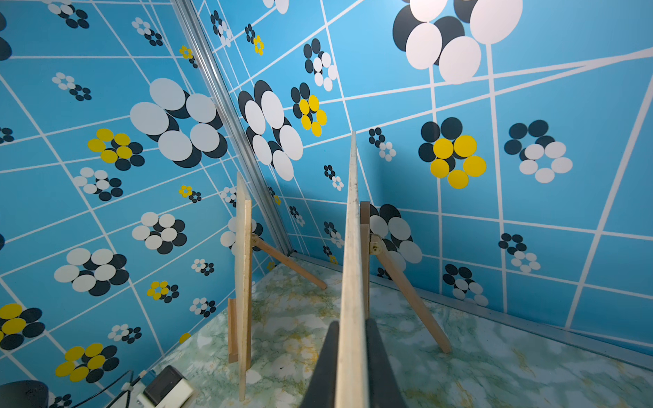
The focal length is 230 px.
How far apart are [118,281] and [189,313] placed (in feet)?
0.62

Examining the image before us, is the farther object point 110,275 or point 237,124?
point 237,124

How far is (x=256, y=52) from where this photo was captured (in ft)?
1.86

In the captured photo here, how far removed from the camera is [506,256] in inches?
14.45

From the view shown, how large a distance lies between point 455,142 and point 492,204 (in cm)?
10.8

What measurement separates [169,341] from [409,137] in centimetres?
78.0

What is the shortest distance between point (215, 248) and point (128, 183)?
26.3 cm

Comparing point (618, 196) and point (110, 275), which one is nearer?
point (618, 196)

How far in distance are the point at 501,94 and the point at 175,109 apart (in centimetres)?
73.9

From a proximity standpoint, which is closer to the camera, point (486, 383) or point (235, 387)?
point (486, 383)

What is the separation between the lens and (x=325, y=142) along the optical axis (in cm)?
54.0

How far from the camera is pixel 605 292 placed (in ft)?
0.97

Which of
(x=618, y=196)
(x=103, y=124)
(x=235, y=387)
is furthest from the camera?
(x=103, y=124)

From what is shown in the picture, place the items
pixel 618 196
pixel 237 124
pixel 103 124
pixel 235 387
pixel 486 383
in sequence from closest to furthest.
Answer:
pixel 618 196, pixel 486 383, pixel 235 387, pixel 103 124, pixel 237 124

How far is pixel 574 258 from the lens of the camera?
0.999 feet

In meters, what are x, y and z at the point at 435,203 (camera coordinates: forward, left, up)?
(0.415, -0.202, 0.002)

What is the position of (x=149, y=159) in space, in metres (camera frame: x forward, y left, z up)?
(0.624, 0.446, 0.108)

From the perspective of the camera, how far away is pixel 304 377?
0.08 metres

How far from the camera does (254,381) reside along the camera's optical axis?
0.45 m

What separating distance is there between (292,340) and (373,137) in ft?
1.40

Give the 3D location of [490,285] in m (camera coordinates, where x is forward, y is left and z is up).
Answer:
(0.403, -0.296, -0.136)

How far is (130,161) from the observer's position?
0.60 m

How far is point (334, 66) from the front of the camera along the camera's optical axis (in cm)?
44.4
